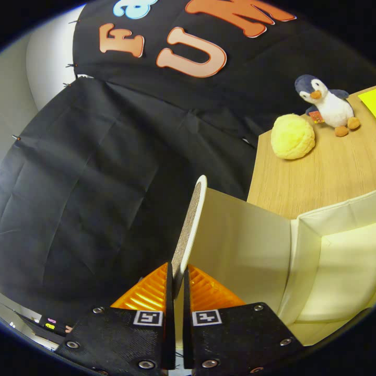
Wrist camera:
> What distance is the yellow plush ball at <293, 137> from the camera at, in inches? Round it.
17 in
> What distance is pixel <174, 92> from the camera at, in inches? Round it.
34 in
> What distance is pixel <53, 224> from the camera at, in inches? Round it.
28 in
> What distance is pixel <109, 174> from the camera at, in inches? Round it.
34 in
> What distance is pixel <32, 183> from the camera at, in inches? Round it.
26 in
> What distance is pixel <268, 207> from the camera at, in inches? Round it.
21 in
